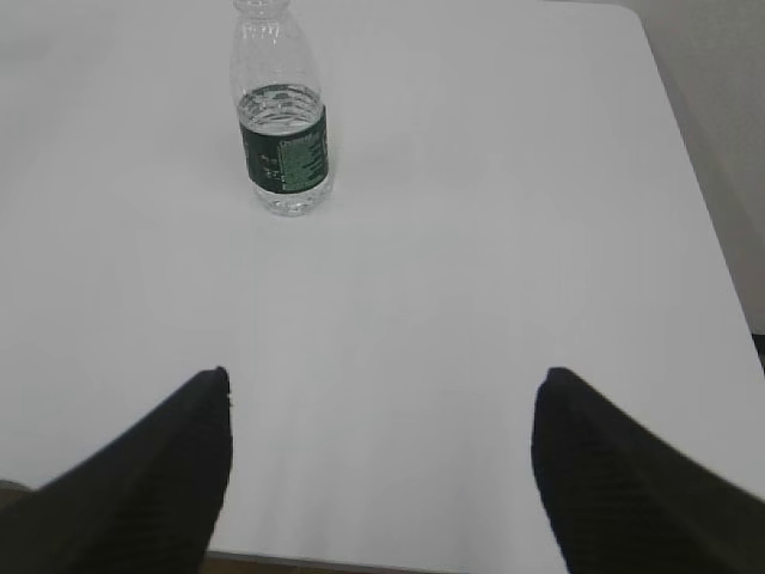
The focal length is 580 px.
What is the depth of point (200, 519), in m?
0.096
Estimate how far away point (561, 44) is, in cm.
61.0
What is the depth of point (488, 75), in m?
0.573
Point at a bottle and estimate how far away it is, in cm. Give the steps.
Position in the image: (275, 78)
Opposite edges: (238, 113), (320, 97)
Apparent span = √((320 - 238)² + (113 - 97)²) = 84 px
Actual span ≈ 5.6 cm
Distance from the camera = focal length × actual span / apparent span = 580 × 5.6 / 84 = 38.7 cm
